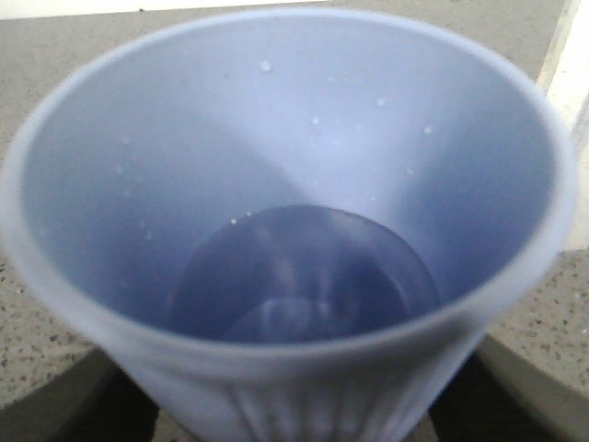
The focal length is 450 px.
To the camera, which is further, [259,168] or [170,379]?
[259,168]

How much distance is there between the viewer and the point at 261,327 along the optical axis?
0.130 metres

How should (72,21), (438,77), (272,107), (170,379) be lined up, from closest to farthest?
(170,379) → (438,77) → (272,107) → (72,21)

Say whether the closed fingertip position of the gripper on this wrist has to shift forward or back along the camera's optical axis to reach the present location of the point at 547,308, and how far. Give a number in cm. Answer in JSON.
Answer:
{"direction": "forward", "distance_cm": 5.0}

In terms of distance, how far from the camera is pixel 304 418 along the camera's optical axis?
0.201 ft

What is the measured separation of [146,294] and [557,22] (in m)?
0.366

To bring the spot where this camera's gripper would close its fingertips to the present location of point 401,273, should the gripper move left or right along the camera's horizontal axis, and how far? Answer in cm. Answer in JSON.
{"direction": "right", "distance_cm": 2.6}

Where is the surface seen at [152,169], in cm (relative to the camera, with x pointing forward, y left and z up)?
(10.1, 3.3, 0.9)

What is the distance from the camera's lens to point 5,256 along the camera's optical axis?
0.626 feet

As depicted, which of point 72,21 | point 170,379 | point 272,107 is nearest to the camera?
point 170,379

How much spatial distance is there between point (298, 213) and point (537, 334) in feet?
0.325

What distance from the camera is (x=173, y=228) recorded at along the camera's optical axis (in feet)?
0.362

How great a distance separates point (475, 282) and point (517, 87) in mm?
34

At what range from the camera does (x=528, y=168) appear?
65 mm

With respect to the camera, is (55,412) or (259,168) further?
(259,168)

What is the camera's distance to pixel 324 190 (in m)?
0.123

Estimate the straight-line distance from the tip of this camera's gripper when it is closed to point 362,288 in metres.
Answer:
0.024

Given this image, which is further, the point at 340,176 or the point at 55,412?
the point at 340,176

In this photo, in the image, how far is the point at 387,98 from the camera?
96mm

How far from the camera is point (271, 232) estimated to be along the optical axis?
0.130 meters

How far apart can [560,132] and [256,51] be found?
64 mm

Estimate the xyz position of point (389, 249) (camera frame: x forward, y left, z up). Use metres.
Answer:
(0.119, -0.024, -0.010)

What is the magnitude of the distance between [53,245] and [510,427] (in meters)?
0.072

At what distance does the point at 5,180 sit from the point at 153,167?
3.6cm

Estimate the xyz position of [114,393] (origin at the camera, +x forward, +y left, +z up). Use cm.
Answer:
(7.5, 3.0, -3.0)

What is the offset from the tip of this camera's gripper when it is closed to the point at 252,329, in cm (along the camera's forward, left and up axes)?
(1.3, 1.4, -0.2)

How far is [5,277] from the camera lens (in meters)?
0.188
